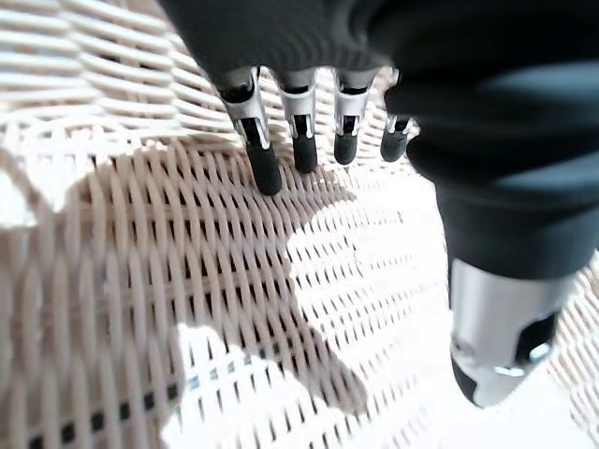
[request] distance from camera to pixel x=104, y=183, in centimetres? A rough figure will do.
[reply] The depth is 11 centimetres.
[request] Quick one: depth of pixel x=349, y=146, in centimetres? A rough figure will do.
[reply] I'd estimate 16 centimetres.
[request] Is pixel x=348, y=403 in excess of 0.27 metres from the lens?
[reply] no
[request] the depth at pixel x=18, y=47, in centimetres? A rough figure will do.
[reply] The camera is 10 centimetres from pixel x=18, y=47.
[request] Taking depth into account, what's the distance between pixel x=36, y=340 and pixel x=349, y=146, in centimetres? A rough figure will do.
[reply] Approximately 15 centimetres.
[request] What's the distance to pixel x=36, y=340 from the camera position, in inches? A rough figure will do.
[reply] I'd estimate 3 inches.
